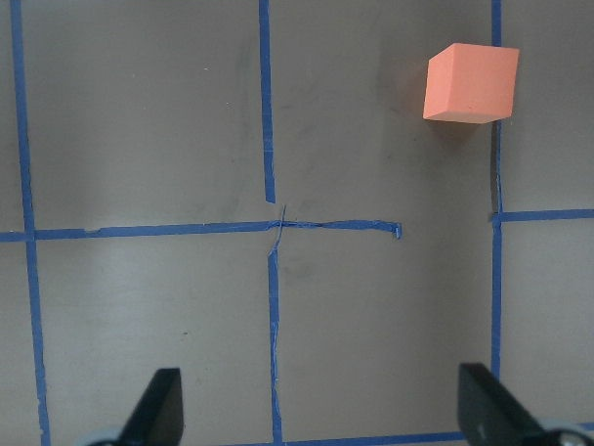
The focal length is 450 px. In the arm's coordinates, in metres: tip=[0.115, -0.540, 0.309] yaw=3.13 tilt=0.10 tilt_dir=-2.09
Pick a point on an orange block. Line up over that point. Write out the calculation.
Orange block: at (471, 78)
Spot straight below the gripper: (283, 265)
Error right in the image: about 0.165 m
Error up in the image: about 0.169 m
Image right, in the arm's axes = (cos(yaw), sin(yaw)) = (cos(3.13), sin(3.13)) = (-1.000, 0.012)
Image up, in the arm's axes = (-sin(yaw), cos(yaw)) = (-0.012, -1.000)
Move = error right * image right + error up * image up = 0.165 * (-1.000, 0.012) + 0.169 * (-0.012, -1.000) = (-0.167, -0.167) m
Goal = tip + move = (0.115, -0.540) + (-0.167, -0.167) = (-0.052, -0.707) m
Length of the move = sqrt((-0.167)^2 + (-0.167)^2) = 0.236 m
Already lined up (within 0.02 m)? 0.236 >= 0.02, so no
